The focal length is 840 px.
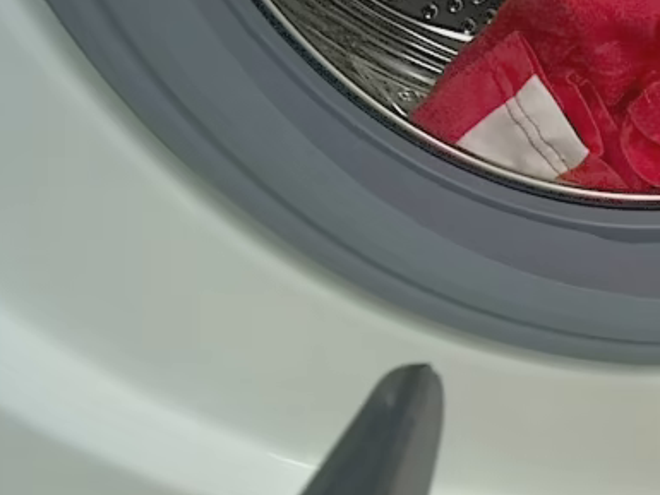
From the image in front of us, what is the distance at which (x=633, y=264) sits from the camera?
0.787ft

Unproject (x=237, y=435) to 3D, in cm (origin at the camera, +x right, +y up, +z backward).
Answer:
(-2.4, -5.3, -25.8)

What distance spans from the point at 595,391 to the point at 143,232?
13.1cm

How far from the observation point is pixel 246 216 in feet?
0.71

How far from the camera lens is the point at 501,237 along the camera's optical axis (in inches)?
9.55

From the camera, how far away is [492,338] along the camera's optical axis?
0.23 meters

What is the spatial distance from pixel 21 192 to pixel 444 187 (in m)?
0.11

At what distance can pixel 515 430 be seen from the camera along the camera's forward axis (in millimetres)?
259

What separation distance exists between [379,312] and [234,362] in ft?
0.13

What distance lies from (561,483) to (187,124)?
163mm

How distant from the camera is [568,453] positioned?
26.5 centimetres

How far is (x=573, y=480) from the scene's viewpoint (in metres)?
0.27

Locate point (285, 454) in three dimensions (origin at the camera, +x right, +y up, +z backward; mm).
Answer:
(-12, -60, -263)

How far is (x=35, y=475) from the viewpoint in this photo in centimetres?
24.9

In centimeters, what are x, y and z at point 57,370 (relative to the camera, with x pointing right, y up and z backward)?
(-6.4, -3.0, -24.1)

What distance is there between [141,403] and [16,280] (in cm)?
4.5

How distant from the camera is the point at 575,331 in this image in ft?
0.76
